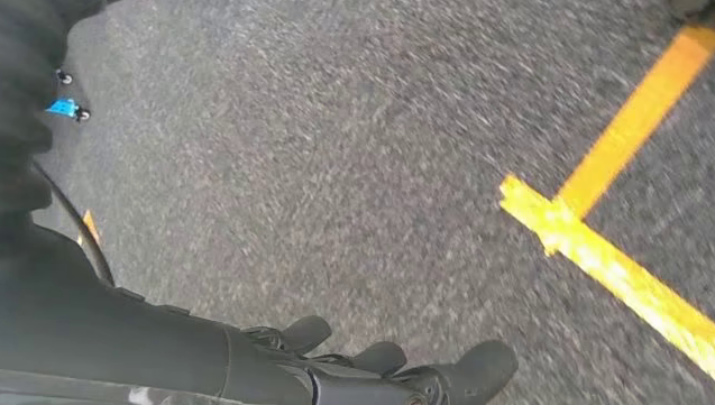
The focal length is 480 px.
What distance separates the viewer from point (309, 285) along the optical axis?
942 millimetres

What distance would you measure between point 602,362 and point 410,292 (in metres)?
0.301

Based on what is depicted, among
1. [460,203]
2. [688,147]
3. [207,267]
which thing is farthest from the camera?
[207,267]

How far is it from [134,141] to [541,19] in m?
1.456

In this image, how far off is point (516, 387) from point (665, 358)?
18.5 centimetres

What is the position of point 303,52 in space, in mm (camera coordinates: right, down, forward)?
(-110, -312, 1034)

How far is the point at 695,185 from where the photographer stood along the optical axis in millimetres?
498

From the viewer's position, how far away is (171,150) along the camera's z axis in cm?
147.0

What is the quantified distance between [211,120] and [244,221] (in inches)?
12.91

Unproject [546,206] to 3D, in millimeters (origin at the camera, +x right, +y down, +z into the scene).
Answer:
(244, 6, 613)

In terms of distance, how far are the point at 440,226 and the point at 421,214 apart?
42 mm

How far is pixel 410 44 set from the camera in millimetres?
817

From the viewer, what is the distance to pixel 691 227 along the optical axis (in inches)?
19.48

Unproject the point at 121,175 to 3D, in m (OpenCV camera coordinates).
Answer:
(-0.830, -0.093, 1.755)

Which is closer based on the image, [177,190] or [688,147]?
[688,147]

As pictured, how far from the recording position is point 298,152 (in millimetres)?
1015

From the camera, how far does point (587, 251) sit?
568 mm

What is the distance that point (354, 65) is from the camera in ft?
2.999

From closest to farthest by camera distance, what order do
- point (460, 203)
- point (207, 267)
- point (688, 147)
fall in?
point (688, 147) → point (460, 203) → point (207, 267)

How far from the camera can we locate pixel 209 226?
1.253 meters

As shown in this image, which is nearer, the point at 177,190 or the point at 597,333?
the point at 597,333

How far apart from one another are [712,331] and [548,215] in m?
0.218

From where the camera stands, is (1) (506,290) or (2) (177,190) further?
(2) (177,190)
